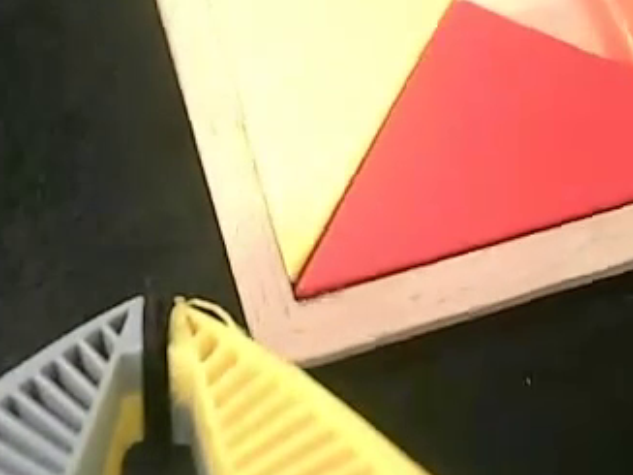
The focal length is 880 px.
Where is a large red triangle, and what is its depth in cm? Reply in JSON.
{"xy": [515, 132], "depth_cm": 17.3}
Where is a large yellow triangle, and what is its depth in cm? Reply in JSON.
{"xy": [326, 26], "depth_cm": 18.5}
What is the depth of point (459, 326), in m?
0.16
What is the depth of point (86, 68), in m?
0.19
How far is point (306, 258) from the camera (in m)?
0.17
